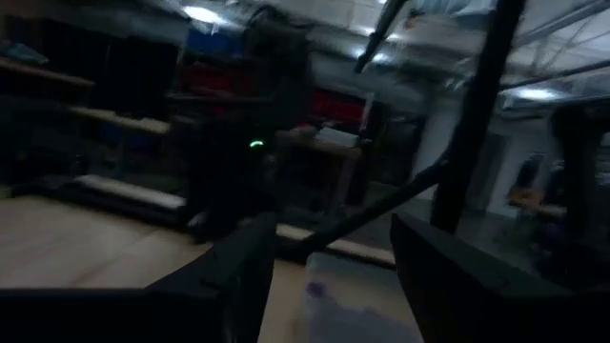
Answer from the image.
Prompt: Which one is less deep in the scene, the spot at pixel (584, 70) or the spot at pixel (559, 90)?
Response: The spot at pixel (584, 70)

Prompt: How much distance separates the camera from the spot at pixel (261, 283)? (Unit: centimeters) Round it.
Response: 8 cm

Prompt: closer one? the spot at pixel (538, 118) / the spot at pixel (535, 68)
Response: The spot at pixel (535, 68)

Prompt: 20 cm — is the spot at pixel (47, 259) closer than that to the camera? Return a boolean.
Response: False

Prompt: How far is the spot at pixel (559, 90) located from the spot at pixel (538, 118)? (Unit: centimeters) Round it.
Response: 50 cm

